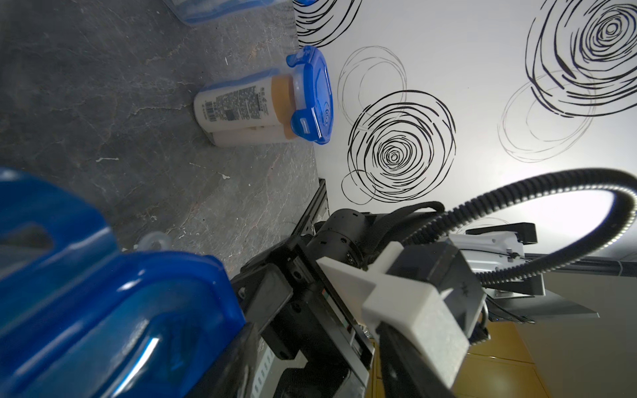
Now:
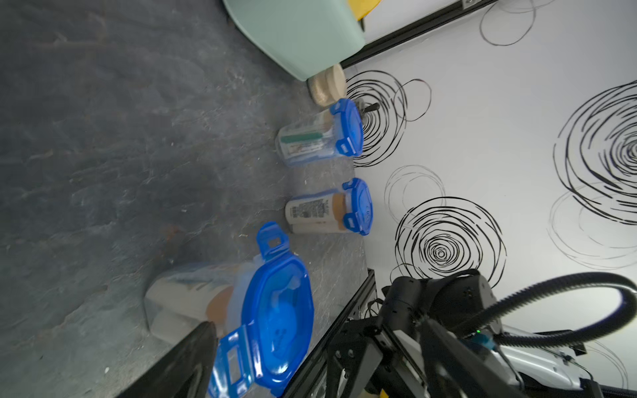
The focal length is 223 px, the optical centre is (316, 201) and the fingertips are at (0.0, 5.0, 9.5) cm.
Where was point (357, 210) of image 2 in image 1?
[314, 104]
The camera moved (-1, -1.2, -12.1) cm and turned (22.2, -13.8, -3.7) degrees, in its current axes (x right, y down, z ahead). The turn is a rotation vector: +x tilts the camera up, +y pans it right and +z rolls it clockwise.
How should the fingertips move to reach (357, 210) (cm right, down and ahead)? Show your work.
In image 1: (314, 104)
Lens distortion: small
Corrected for the turn = (314, 104) rotated by (-22.2, 13.8, 3.7) degrees = (370, 197)
Parallax in x = 370 - 357 = 13 px
Pixels from centre = 370 - 316 = 54 px
Depth = (focal length × move right - pixels from centre × move ahead) / parallax = (223 × (-1) - 54 × (-12.1)) / 13 = (-223 - (-653.4)) / 13 = 430.4 / 13 = 33.1 cm
Right of the camera = (x - centre x) × depth / focal length = (357 - 316) × 33.1 / 223 = 6.1 cm
Down from the camera = (y - centre y) × depth / focal length = (210 - 201) × 33.1 / 223 = 1.3 cm
From the fingertips = (right, down, depth) - fingertips = (6.1, 1.3, 33.1) - (0.0, 5.0, 9.5) = (6.1, -3.7, 23.6) cm
Would the fingertips close on that exact spot? no
